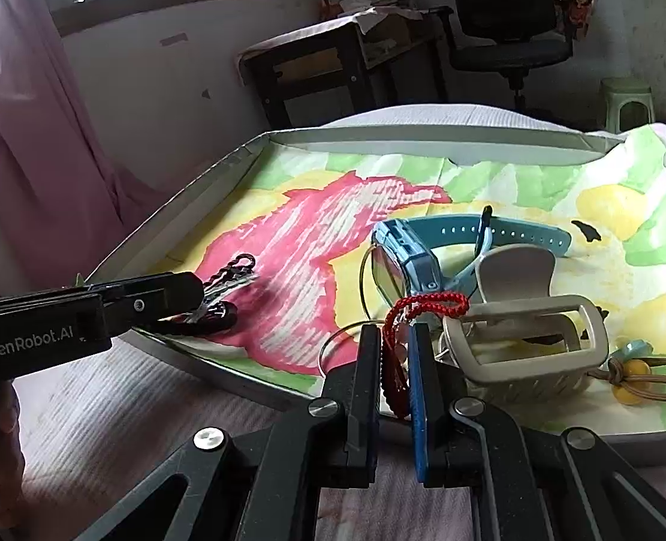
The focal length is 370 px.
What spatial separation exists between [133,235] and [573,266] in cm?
28.6

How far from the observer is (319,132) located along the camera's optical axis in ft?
1.113

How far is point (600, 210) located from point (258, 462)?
23.8 cm

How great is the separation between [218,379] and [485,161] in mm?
253

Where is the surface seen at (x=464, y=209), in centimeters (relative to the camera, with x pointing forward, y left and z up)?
(23.1, -8.7, 4.0)

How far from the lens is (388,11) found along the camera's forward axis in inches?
36.41

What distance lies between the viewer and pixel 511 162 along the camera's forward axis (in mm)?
263

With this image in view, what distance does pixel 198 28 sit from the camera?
821 mm

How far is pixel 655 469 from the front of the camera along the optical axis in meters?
0.076

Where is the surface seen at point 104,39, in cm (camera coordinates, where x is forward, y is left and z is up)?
(58.9, 54.5, 49.3)

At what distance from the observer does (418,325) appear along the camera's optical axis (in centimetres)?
11.5

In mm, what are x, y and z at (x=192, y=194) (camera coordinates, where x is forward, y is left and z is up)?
(289, 120, 61)

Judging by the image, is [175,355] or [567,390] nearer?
[567,390]

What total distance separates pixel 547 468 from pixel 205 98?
104.5cm

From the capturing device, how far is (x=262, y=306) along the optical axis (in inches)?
7.96

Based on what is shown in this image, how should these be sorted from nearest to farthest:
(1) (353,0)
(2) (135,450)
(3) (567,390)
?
(3) (567,390)
(2) (135,450)
(1) (353,0)

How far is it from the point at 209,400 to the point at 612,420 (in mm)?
170

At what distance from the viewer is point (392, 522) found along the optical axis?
10.3 cm

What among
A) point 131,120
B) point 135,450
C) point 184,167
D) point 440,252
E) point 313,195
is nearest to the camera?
point 135,450

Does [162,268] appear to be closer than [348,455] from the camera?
No

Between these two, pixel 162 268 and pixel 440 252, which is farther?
pixel 162 268

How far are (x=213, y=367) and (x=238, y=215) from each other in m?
0.178

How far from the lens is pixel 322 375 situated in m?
0.155
